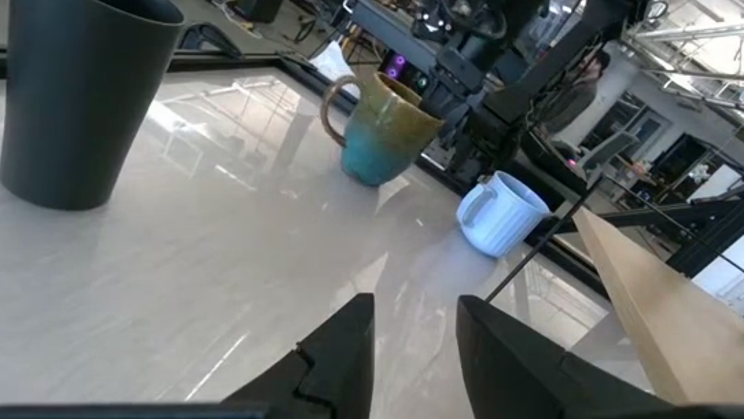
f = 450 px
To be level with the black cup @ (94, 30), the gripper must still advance 13.6 centimeters.
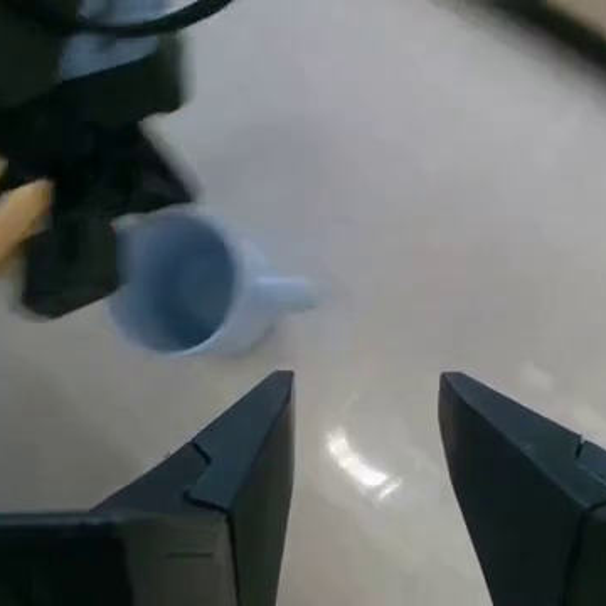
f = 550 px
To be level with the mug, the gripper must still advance 27.3 centimeters.
